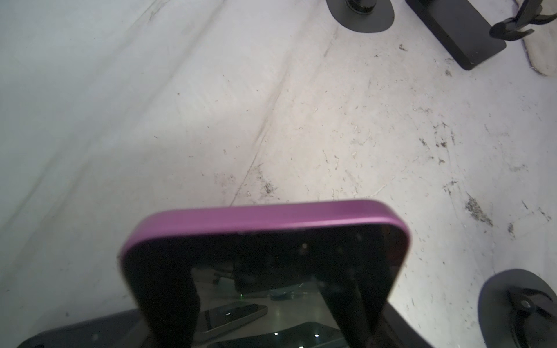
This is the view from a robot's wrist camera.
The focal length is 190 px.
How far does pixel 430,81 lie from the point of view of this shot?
Approximately 210 millimetres
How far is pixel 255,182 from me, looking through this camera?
Approximately 156 millimetres
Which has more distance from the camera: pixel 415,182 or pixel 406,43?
Pixel 406,43
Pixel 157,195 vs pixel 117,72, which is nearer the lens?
Pixel 157,195
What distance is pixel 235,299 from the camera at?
Approximately 59 millimetres
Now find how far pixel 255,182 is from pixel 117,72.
Approximately 147 millimetres
